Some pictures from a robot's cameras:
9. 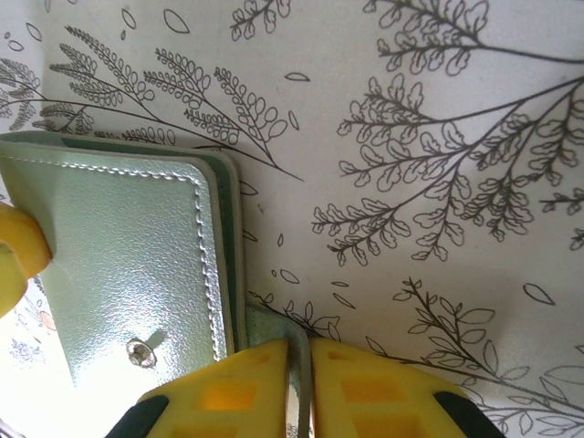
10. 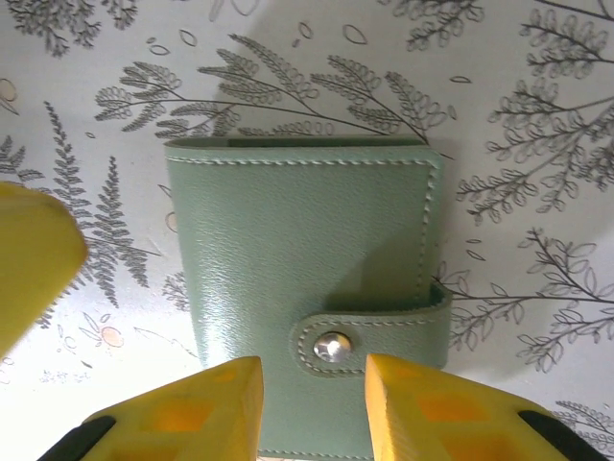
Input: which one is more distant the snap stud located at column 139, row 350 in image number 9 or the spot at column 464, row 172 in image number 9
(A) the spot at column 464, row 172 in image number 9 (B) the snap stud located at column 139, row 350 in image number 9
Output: (B) the snap stud located at column 139, row 350 in image number 9
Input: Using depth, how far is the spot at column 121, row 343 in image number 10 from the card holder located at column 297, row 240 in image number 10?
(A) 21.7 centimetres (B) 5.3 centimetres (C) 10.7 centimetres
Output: (C) 10.7 centimetres
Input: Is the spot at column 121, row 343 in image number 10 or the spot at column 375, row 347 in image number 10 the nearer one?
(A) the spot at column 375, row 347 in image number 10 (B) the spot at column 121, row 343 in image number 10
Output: (A) the spot at column 375, row 347 in image number 10
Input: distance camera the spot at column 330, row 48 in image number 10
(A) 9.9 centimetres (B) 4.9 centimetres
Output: (A) 9.9 centimetres
